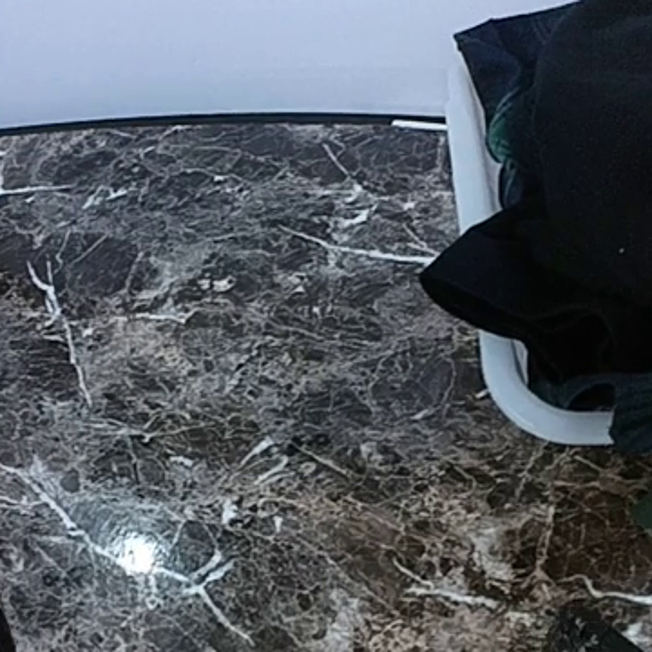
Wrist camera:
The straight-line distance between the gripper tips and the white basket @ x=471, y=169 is 26 cm.
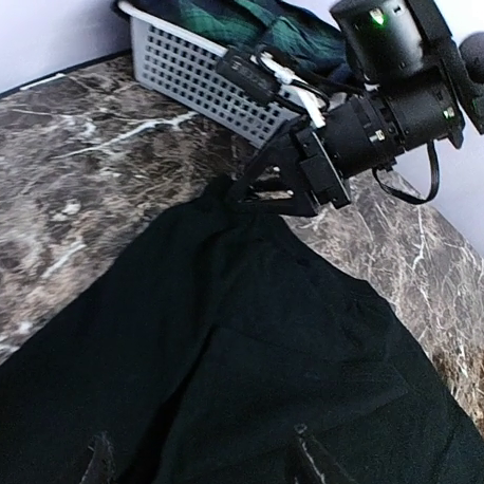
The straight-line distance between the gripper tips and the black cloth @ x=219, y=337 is 16 cm.
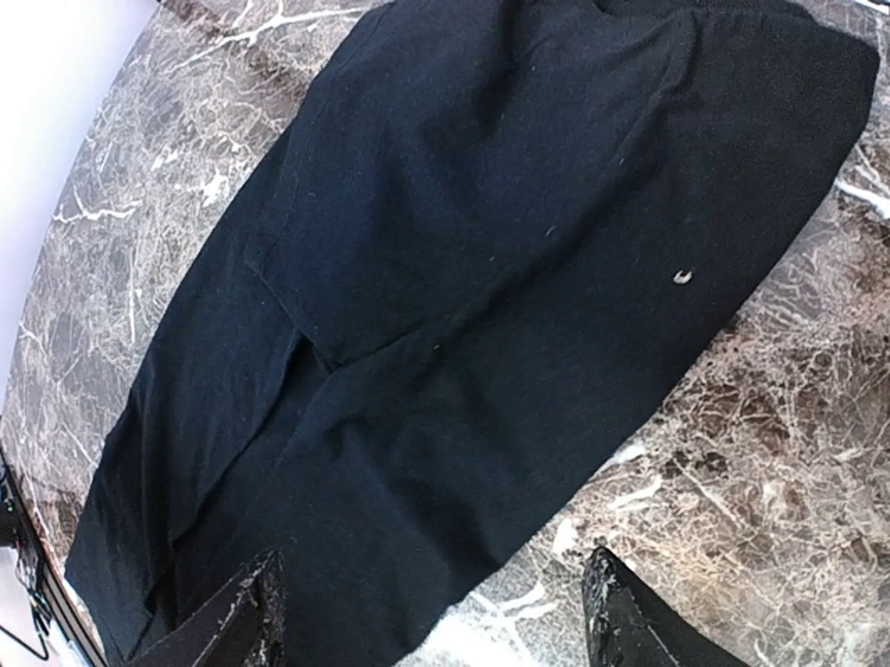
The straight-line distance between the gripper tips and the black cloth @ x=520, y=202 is 16 cm.
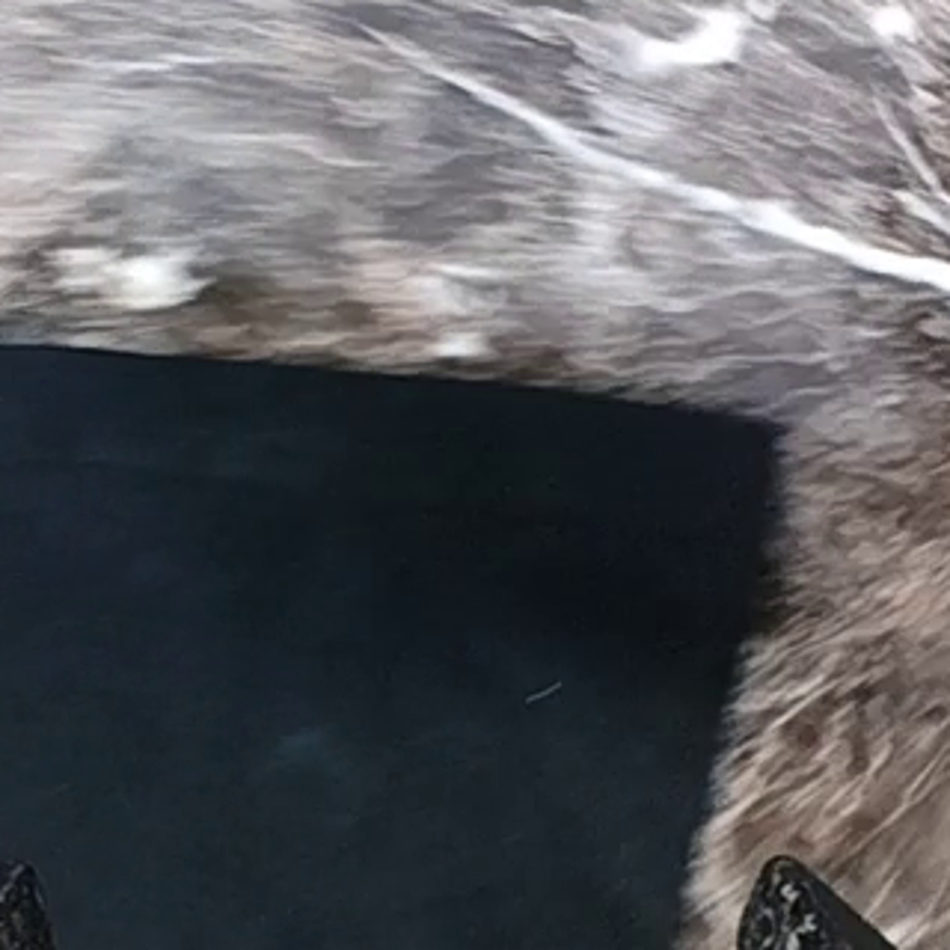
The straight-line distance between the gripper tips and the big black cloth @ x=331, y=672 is 7 cm.
